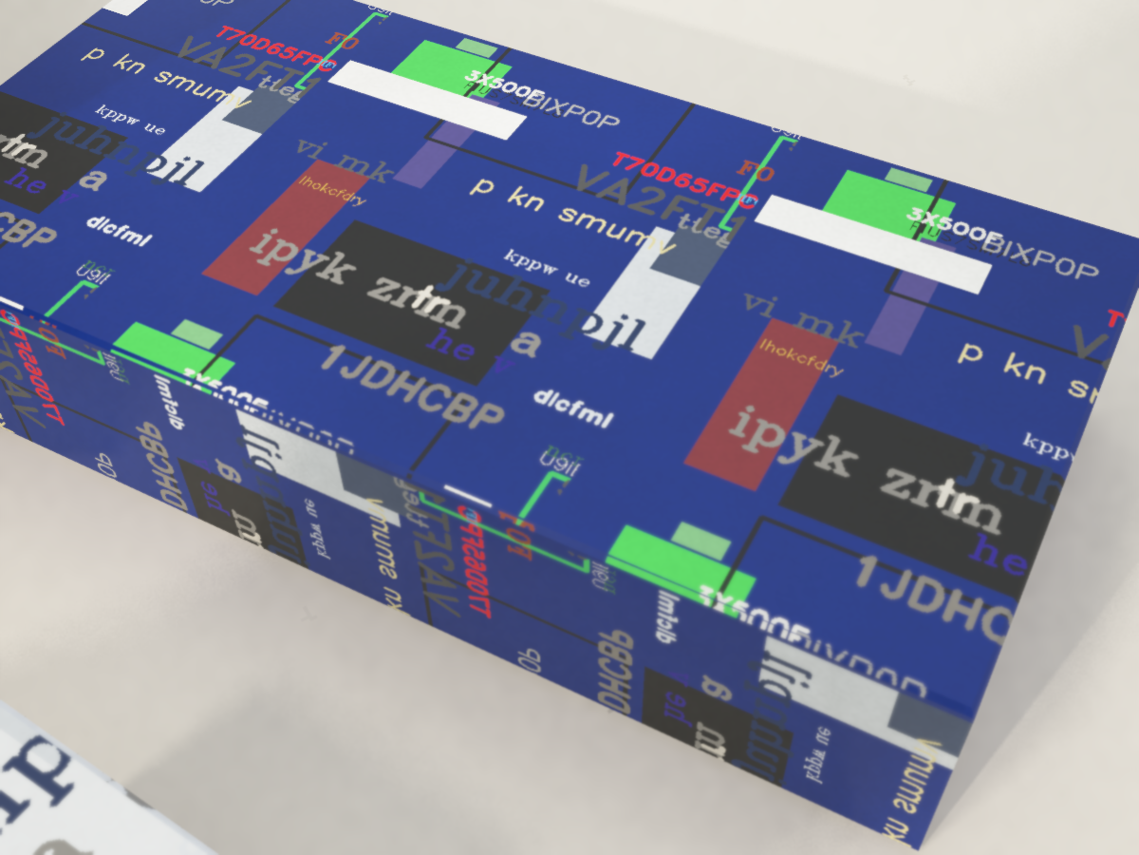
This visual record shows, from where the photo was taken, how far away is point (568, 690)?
0.20m

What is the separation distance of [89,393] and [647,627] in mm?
95

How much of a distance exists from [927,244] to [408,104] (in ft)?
0.29

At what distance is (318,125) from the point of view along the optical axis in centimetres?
23.2

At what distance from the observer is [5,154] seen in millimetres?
228

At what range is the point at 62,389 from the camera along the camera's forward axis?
0.710ft

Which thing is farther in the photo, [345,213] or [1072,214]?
[1072,214]

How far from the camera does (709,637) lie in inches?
6.91

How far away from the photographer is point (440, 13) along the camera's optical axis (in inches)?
12.61

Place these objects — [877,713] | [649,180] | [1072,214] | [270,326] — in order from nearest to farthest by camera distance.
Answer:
1. [877,713]
2. [270,326]
3. [649,180]
4. [1072,214]

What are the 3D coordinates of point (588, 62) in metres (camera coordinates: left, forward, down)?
(-0.004, 0.307, -0.081)

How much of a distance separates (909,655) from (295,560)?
0.326 ft

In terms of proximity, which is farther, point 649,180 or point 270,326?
point 649,180

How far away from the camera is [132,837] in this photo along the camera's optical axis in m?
0.15

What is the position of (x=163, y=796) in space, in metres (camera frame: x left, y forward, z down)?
(0.057, 0.195, 0.052)

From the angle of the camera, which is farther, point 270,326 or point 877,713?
point 270,326

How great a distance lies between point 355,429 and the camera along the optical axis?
18.9cm

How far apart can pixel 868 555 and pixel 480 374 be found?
0.06 metres

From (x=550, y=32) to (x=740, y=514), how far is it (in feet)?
0.56

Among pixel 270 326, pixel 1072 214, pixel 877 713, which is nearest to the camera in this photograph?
pixel 877 713

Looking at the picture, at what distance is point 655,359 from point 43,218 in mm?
100

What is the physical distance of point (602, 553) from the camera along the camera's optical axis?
0.17 m

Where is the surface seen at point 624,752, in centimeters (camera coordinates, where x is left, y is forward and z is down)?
(-0.8, 19.8, 4.6)
